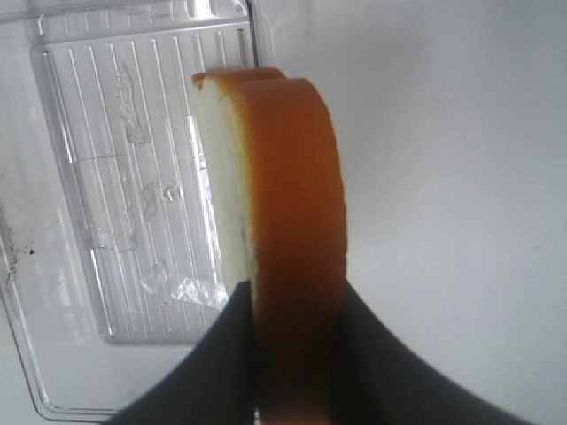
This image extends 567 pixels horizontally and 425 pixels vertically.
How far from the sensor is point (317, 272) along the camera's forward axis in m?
0.087

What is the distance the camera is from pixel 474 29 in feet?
0.637

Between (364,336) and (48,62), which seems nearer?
(364,336)

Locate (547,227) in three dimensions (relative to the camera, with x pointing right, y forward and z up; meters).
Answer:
(0.126, 0.214, -0.015)

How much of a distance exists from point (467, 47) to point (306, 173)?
0.485ft

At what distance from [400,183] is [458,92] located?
0.049 m

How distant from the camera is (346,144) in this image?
0.708ft

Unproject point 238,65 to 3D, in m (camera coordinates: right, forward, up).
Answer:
(-0.021, 0.211, 0.063)

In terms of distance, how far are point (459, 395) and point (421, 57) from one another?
0.166 metres

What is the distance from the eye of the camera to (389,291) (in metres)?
0.234

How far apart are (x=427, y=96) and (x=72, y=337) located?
244 mm

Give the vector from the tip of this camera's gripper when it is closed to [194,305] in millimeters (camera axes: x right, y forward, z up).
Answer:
(-51, 132, -31)

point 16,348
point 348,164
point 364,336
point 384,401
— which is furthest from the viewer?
point 16,348

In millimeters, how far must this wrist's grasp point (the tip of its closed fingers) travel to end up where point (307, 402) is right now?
28

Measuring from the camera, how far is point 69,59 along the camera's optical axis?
8.73 inches

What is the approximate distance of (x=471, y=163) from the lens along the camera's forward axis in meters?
0.210

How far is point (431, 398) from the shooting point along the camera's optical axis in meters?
0.065

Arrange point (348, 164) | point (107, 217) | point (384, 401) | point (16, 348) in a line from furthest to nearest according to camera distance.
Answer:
1. point (16, 348)
2. point (107, 217)
3. point (348, 164)
4. point (384, 401)

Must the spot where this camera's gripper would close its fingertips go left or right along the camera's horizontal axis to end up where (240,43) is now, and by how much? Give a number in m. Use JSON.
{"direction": "left", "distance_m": 0.020}

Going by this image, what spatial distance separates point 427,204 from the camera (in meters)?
0.218

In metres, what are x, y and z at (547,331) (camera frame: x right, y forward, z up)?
(0.134, 0.228, -0.069)

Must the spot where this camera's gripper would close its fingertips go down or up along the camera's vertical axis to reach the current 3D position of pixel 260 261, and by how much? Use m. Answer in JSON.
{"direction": "up", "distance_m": 0.019}

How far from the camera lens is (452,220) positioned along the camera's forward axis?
0.219 m

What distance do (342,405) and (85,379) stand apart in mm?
241

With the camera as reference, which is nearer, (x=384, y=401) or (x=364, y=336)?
(x=384, y=401)

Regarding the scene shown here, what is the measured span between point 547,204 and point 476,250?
0.038 meters

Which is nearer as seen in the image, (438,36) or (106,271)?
(438,36)
